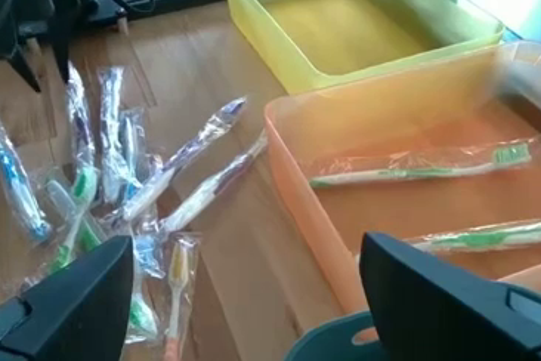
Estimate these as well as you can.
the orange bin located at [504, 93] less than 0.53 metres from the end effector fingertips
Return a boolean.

true

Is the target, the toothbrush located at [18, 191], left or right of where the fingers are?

left

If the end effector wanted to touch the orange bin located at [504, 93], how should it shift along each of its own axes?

right by 0.256 metres, down by 0.034 metres and forward by 0.333 metres

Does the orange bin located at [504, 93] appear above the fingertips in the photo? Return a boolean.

true

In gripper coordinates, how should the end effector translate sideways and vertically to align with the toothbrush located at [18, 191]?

left by 0.167 metres and down by 0.099 metres

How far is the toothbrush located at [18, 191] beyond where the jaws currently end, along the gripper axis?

0.260 metres

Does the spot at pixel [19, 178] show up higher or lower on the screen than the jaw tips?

higher

